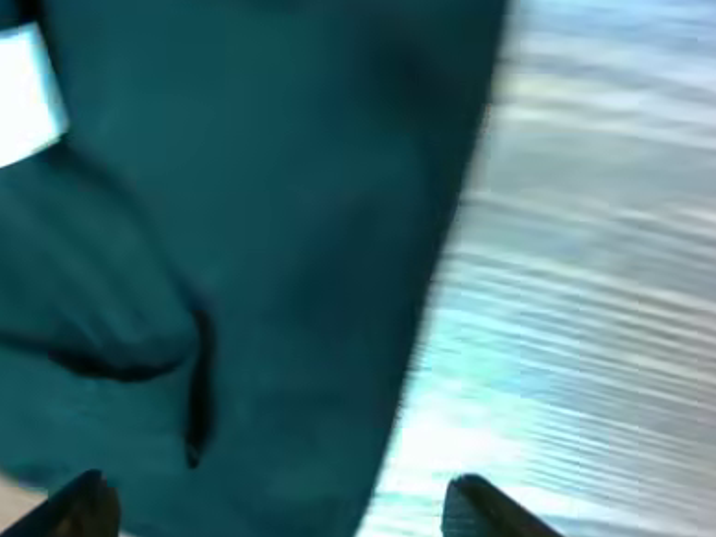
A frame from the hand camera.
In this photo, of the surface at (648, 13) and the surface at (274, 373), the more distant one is the surface at (274, 373).
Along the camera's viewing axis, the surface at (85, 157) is 17.1 cm out.
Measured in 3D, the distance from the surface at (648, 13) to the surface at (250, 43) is 9.8 cm.
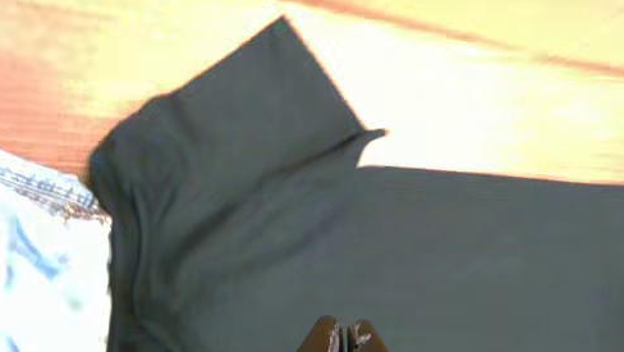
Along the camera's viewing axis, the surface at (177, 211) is 33.7 cm out.
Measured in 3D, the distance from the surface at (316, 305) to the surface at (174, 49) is 24.4 cm.
